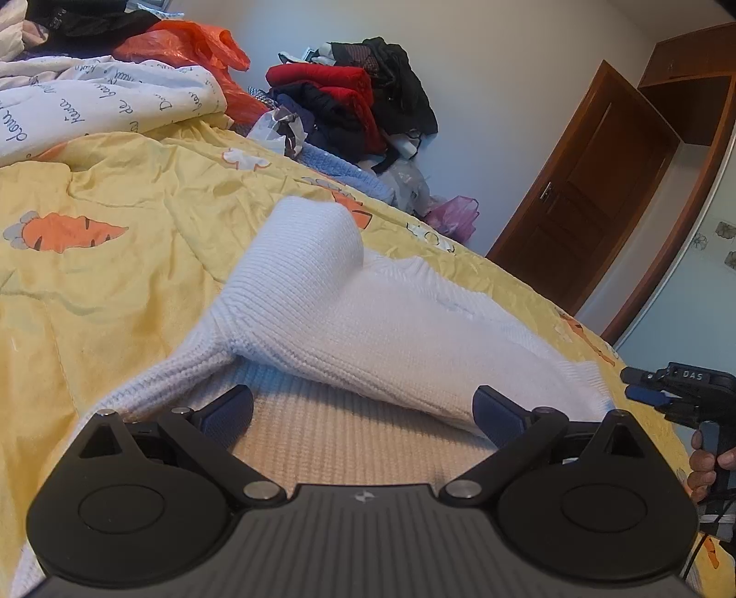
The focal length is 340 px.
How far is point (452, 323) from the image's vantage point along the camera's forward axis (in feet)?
0.928

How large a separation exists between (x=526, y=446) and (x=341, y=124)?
5.094ft

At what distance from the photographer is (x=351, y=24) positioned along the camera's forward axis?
5.522ft

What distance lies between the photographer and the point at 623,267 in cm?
202.0

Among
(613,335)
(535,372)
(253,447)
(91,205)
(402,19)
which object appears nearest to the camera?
(253,447)

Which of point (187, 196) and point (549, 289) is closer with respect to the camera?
point (187, 196)

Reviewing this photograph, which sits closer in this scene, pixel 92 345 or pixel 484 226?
pixel 92 345

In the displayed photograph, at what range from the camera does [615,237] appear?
2029 millimetres

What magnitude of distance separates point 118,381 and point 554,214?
8.181 ft

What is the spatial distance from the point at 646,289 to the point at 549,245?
1.118 meters

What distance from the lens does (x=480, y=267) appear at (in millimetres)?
598

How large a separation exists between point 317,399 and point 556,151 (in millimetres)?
2435

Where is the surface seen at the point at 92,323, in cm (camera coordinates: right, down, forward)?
(-12.5, 0.8, 12.3)

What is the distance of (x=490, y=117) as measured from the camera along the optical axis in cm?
188.8

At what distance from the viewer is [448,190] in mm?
2143

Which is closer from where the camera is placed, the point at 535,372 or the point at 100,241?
the point at 100,241

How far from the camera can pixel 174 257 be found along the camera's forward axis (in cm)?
19.3

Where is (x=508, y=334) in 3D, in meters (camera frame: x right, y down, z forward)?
(0.168, 0.033, 0.371)

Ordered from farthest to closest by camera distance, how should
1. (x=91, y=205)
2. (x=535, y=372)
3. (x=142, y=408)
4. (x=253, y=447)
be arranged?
(x=535, y=372), (x=91, y=205), (x=253, y=447), (x=142, y=408)

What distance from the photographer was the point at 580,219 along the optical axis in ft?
6.661

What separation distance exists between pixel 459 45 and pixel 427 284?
2191 mm

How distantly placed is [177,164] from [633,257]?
276.3 cm

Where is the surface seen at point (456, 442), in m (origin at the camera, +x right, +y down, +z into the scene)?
(0.055, 0.080, 0.185)
